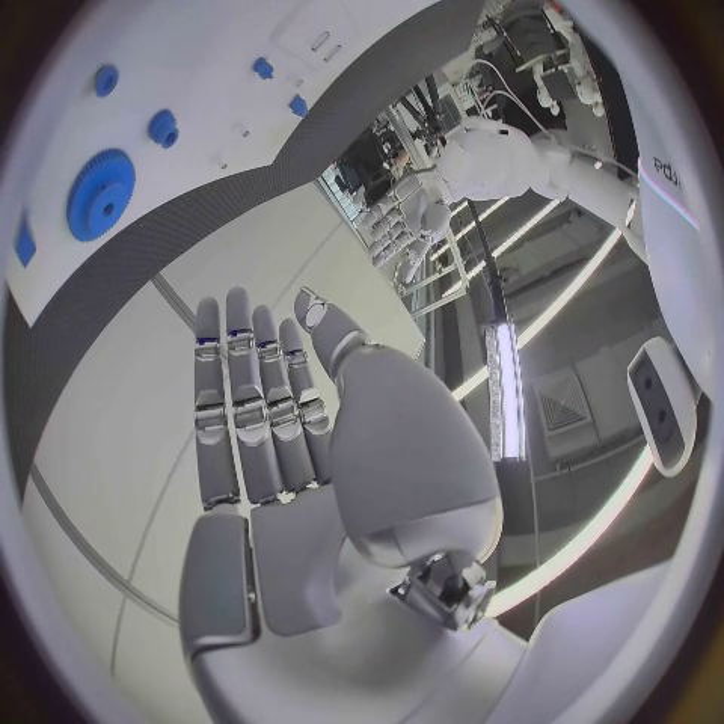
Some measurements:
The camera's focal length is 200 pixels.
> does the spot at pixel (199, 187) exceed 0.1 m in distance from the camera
Yes.
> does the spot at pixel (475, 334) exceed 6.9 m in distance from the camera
No.
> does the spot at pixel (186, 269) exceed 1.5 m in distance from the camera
No.
